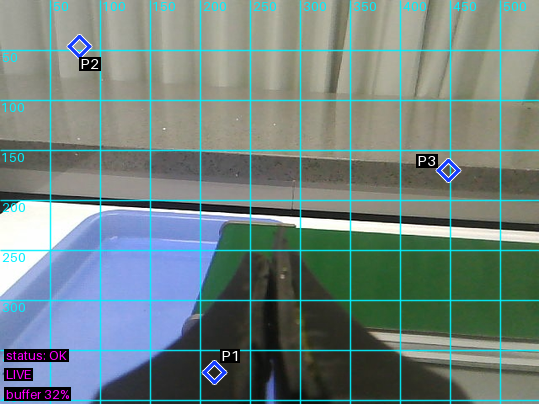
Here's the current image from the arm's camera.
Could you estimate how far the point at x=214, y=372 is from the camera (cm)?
6.1
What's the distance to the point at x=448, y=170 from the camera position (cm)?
57.9
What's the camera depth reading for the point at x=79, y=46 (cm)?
117.5
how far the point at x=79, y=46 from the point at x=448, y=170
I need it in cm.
105.5
